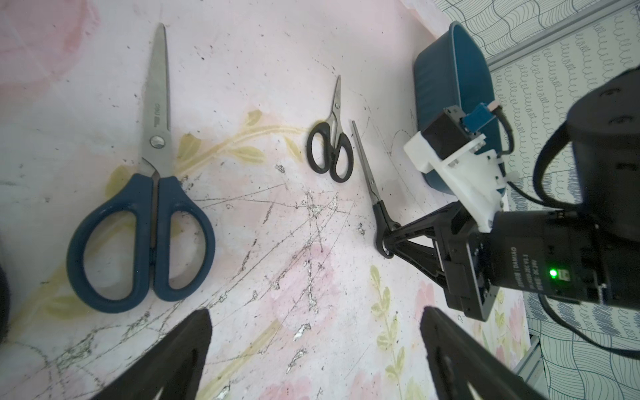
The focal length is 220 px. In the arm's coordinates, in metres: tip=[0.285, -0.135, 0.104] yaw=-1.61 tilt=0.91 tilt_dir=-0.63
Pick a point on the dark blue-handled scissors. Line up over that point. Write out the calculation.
Dark blue-handled scissors: at (134, 199)
Spot straight below the gripper: (246, 294)
Offset right in the image: about -0.072 m
Offset up in the image: about 0.055 m
Image right, in the arm's axes = (cos(yaw), sin(yaw)) = (cos(-1.61), sin(-1.61)) = (-0.039, -0.999)
Image up, in the arm's axes = (-sin(yaw), cos(yaw)) = (0.999, -0.039)
Move = offset right * image right + offset up * image up = -0.072 * (-0.039, -0.999) + 0.055 * (0.999, -0.039) = (0.058, 0.070) m
New position = tip + move = (0.285, -0.135) + (0.058, 0.070) = (0.343, -0.065) m
Length of the move = sqrt(0.058^2 + 0.070^2) = 0.091 m
Lined up before moving (within 0.02 m)? 0.091 >= 0.02, so no
